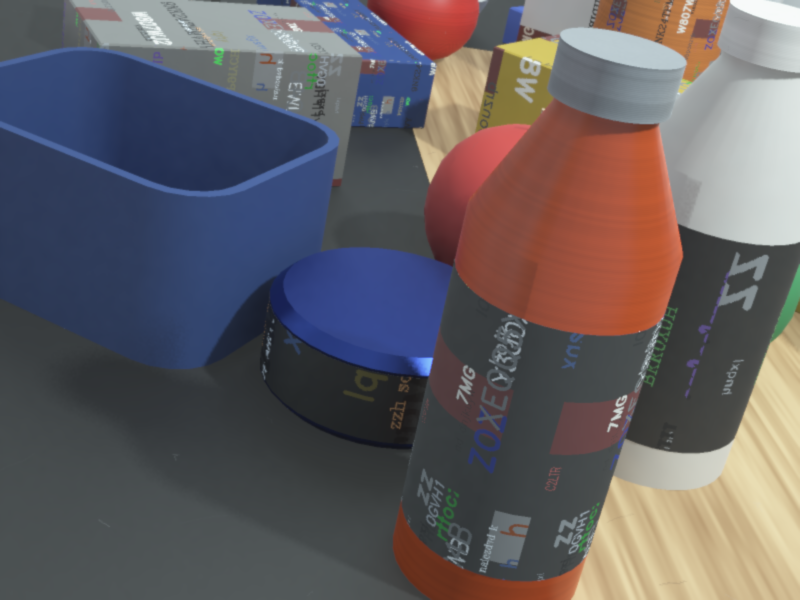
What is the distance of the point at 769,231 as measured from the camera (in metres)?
0.354

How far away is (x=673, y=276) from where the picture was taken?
0.956 ft

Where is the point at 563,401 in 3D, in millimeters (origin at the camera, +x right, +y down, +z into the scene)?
(40, 25, 292)

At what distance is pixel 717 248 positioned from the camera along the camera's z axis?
356mm

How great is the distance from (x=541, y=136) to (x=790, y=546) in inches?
6.97

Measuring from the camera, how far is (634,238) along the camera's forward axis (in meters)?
0.279

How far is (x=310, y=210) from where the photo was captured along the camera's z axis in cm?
43.9

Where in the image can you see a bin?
(137,232)

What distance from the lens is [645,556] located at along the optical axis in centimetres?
36.3

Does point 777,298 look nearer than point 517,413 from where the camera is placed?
No

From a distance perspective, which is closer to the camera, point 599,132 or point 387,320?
point 599,132

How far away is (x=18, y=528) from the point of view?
0.324 meters

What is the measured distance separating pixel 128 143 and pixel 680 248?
0.928 ft

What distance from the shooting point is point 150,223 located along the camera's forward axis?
15.15 inches

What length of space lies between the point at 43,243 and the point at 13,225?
0.54 inches

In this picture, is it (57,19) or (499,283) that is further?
(57,19)

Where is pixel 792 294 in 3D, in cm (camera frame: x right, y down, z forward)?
(14.8, -0.2, 45.2)

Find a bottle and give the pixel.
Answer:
(724, 248)

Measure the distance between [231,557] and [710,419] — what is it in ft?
0.524
